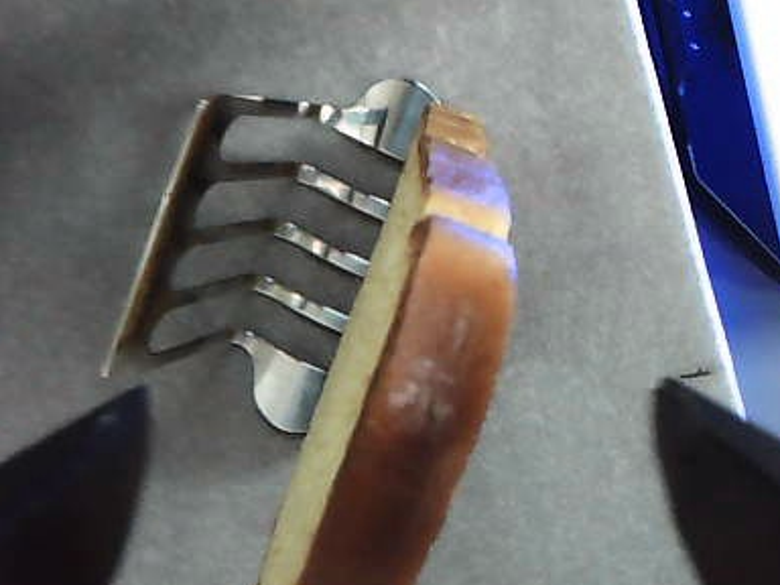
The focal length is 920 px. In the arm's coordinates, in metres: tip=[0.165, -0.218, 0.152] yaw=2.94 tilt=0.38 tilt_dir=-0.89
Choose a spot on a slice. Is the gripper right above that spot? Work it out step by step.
Slice: at (413, 376)
Going straight down, the gripper lands at: (402, 413)
Offset right in the image ≈ 0.007 m
Offset up in the image ≈ 0.012 m
Image right, in the arm's axes = (cos(yaw), sin(yaw)) = (cos(2.94), sin(2.94)) = (-0.980, 0.200)
Image up, in the arm's axes = (-sin(yaw), cos(yaw)) = (-0.200, -0.980)
Move = offset right × image right + offset up × image up = 0.007 × (-0.980, 0.200) + 0.012 × (-0.200, -0.980) = (-0.009, -0.010) m
New position = tip + move = (0.165, -0.218) + (-0.009, -0.010) = (0.156, -0.228) m
Distance to move = √((-0.009)² + (-0.010)²) = 0.013 m
Lined up (within 0.02 m)? 0.013 < 0.02, so yes
